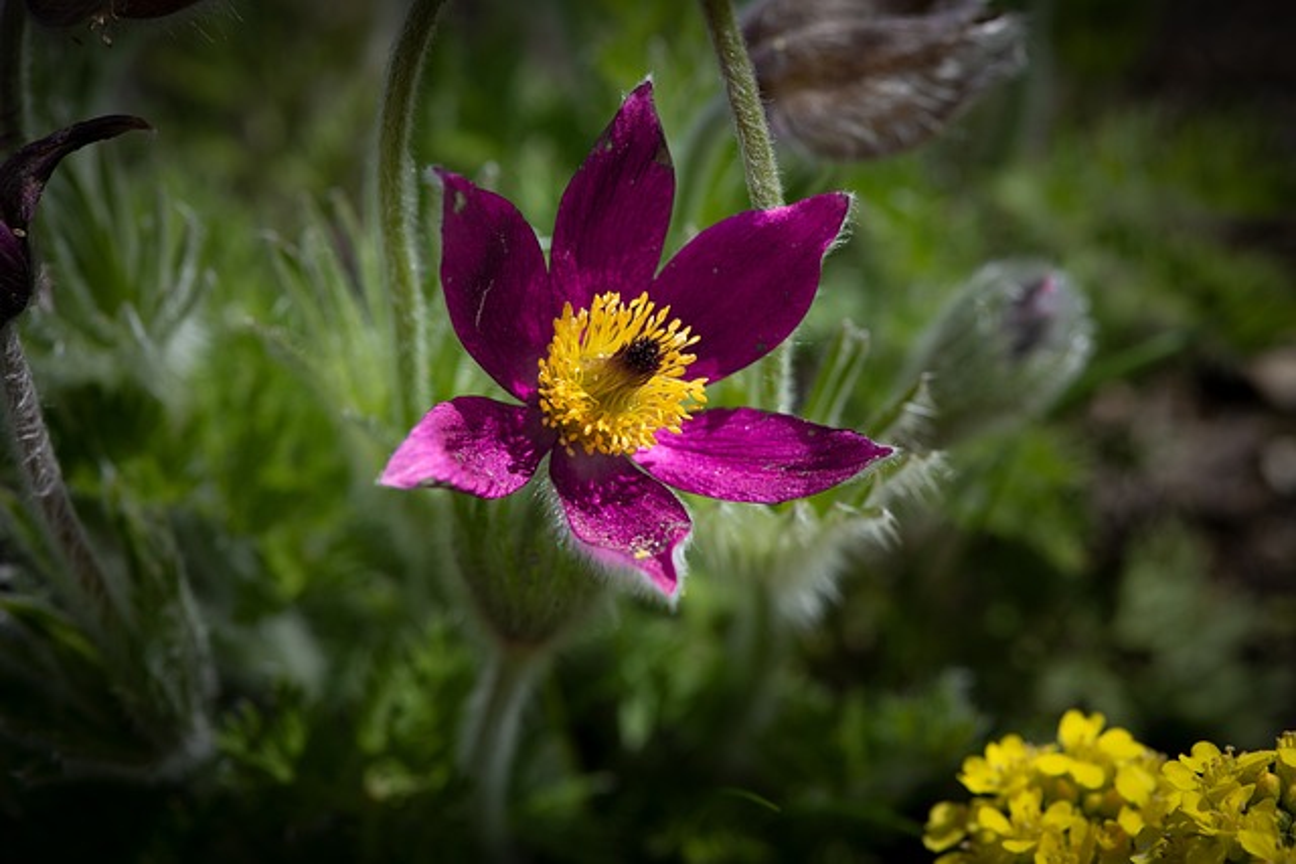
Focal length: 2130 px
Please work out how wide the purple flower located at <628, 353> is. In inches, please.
about 2.2 inches

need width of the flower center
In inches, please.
about 0.8 inches

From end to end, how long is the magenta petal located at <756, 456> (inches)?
about 1.3 inches

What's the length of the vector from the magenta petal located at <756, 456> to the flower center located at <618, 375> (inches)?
about 0.8 inches

